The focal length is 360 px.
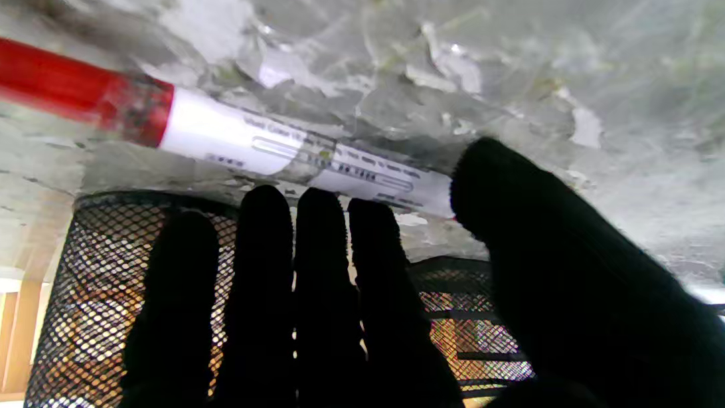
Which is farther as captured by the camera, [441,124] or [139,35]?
[441,124]

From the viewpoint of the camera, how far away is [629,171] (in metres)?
0.125

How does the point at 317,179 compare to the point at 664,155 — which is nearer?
the point at 317,179

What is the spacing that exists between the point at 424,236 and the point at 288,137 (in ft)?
0.428

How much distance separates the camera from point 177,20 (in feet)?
0.194

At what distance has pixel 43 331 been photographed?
12.8 centimetres

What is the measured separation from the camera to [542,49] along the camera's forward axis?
7.0 cm

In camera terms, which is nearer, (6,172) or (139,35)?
(139,35)

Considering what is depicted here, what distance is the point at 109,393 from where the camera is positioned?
0.407ft

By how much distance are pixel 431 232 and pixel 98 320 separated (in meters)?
0.150

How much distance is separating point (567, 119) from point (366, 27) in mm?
60

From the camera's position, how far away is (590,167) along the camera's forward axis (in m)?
0.122

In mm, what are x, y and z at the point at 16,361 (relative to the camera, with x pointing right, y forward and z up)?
(-326, 323, -148)

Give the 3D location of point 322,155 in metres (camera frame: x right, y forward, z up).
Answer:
(-0.010, 0.089, 0.012)

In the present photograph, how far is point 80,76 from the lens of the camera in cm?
6.0

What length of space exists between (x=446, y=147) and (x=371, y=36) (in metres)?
0.049

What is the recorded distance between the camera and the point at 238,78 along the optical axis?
2.91 inches

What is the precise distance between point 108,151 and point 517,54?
0.110 m

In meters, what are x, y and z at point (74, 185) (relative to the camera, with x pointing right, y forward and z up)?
(-0.104, 0.124, 0.007)

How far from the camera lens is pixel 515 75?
7.7 cm

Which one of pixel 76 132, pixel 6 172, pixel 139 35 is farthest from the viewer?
pixel 6 172

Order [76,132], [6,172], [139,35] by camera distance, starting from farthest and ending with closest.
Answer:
[6,172] > [76,132] > [139,35]

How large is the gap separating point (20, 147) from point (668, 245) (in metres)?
0.325
